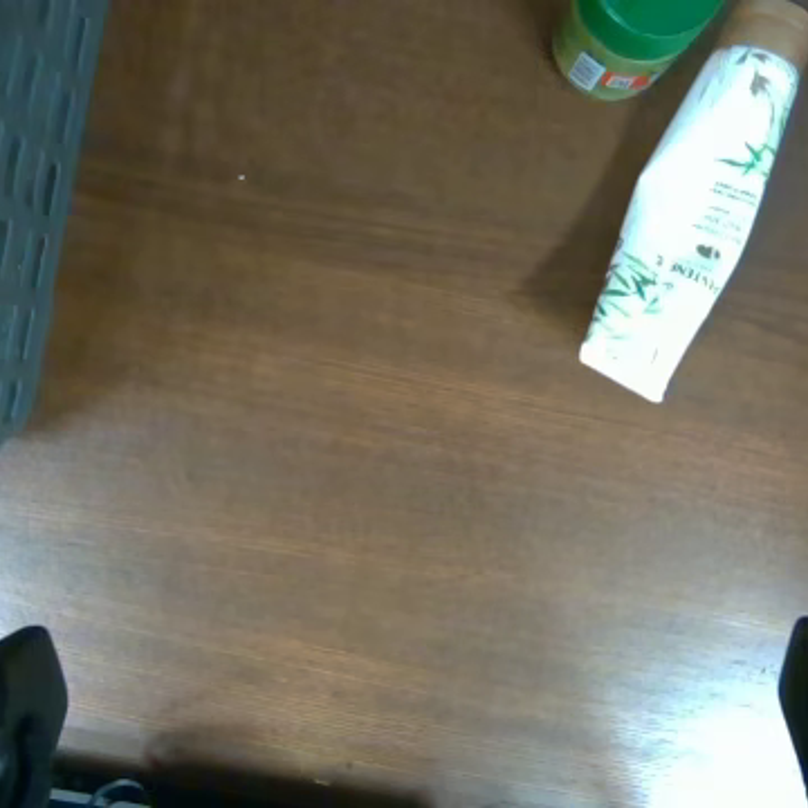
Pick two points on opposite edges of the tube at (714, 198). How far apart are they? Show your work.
Physical span ≈ 6.3 cm
Edges: (644, 172), (755, 214)
Apparent span = √((755 - 644)² + (214 - 172)²) = 119 px
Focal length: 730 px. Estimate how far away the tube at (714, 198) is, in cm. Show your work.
Distance from the camera = focal length · physical span / apparent span = 730 · 6.3 / 119 = 38.6 cm
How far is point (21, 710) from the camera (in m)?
0.086
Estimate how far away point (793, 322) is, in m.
0.427
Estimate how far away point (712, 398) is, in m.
0.427
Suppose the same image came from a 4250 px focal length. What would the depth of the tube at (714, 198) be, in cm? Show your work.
Distance from the camera = focal length · physical span / apparent span = 4250 · 6.3 / 119 = 225.0 cm
